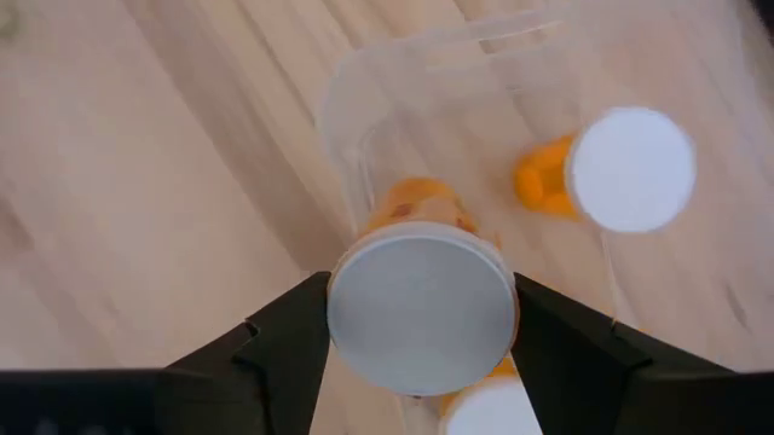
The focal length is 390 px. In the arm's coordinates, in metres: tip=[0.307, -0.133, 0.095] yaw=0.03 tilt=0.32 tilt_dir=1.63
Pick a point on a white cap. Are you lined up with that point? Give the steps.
White cap: pixel (423, 312)
Spot straight below the gripper: (422, 286)
Gap right in the image ≈ -0.001 m
Gap up in the image ≈ -0.002 m
Image right, in the arm's axes = (cos(yaw), sin(yaw)) = (cos(0.03), sin(0.03)) = (1.000, 0.030)
Image up, in the arm's axes = (-sin(yaw), cos(yaw)) = (-0.030, 1.000)
Move = gap right × image right + gap up × image up = -0.001 × (1.000, 0.030) + (-0.002) × (-0.030, 1.000) = (-0.001, -0.002) m
Target = tip + move = (0.307, -0.133) + (-0.001, -0.002) = (0.306, -0.135) m
Length of the move = √((-0.001)² + (-0.002)²) = 0.002 m
Lined up (within 0.02 m)? 0.002 < 0.02, so yes
